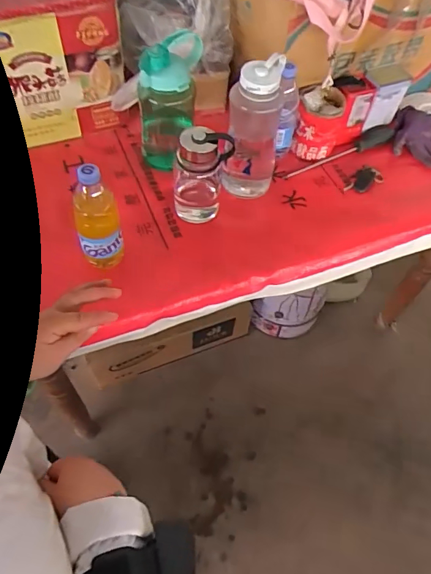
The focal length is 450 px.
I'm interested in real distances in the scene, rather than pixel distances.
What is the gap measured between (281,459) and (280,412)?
0.154 meters

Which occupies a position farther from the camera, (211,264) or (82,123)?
(82,123)

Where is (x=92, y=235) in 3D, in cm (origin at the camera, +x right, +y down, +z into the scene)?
(-20.0, -8.3, 72.8)

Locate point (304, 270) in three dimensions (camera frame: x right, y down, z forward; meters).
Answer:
(0.170, -0.032, 0.852)

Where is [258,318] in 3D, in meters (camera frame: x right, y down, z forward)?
(0.157, 0.116, 1.646)

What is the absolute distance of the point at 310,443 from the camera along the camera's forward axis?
145.8 cm

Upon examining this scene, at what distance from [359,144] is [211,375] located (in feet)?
3.040

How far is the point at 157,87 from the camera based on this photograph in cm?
81.4

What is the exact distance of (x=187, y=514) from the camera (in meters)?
1.356

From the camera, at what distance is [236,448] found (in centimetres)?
146.5

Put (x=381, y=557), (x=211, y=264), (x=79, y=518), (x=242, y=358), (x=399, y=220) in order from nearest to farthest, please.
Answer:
(x=79, y=518) < (x=211, y=264) < (x=399, y=220) < (x=381, y=557) < (x=242, y=358)

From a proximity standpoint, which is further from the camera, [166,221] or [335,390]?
[335,390]

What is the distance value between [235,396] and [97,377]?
0.475 m

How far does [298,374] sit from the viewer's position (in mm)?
1607

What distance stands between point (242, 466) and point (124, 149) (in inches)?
40.56

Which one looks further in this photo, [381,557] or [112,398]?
[112,398]

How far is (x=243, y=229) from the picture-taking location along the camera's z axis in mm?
887

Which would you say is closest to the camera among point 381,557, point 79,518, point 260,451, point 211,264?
point 79,518

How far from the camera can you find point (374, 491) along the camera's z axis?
4.458 ft

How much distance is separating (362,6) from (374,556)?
1.339 metres

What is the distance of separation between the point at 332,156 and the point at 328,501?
100.4 centimetres

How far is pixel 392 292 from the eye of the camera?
5.608ft

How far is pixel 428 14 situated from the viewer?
0.950 m
